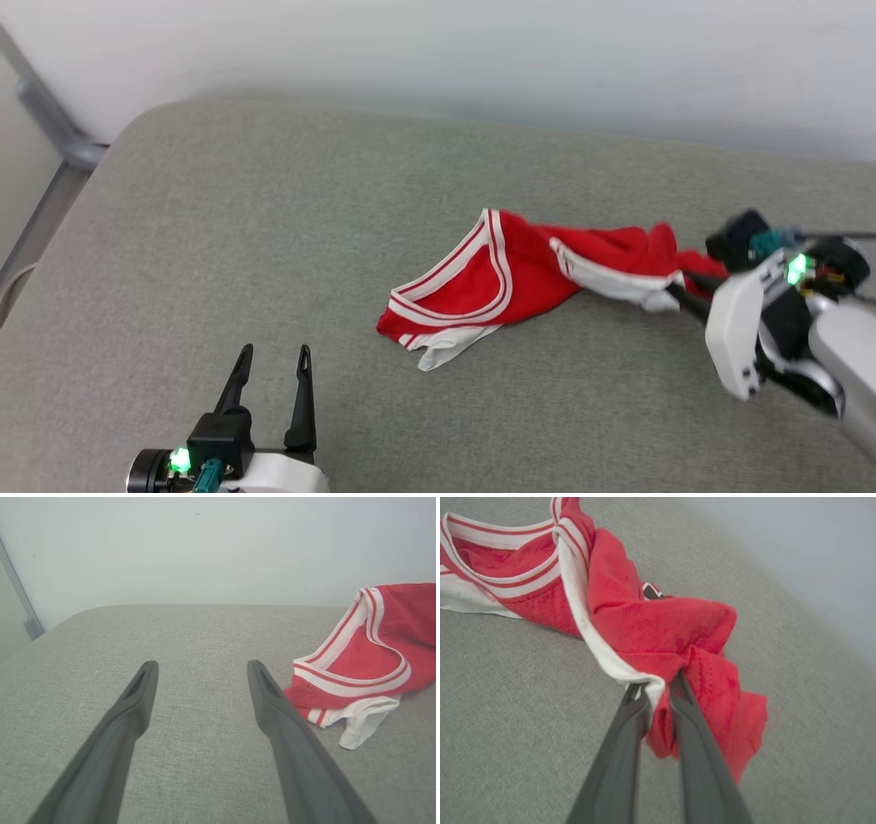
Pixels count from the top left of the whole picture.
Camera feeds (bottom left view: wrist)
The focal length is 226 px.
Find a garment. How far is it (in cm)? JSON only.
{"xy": [382, 649], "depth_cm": 24.2}
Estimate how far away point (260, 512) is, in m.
0.54
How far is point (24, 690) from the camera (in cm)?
28.1
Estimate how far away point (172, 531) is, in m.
0.59
